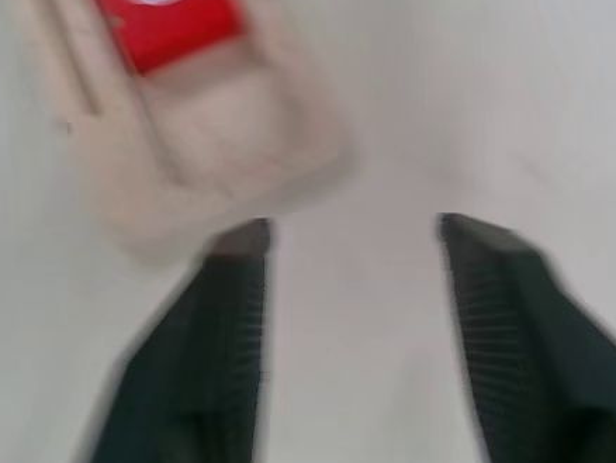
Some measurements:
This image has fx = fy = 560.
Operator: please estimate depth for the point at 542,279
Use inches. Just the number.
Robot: 2.8
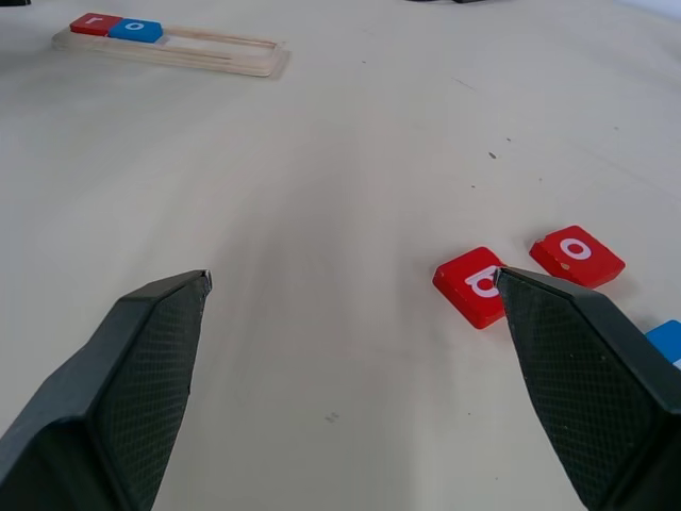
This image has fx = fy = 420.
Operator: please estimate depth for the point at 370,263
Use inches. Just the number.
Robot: 7.5
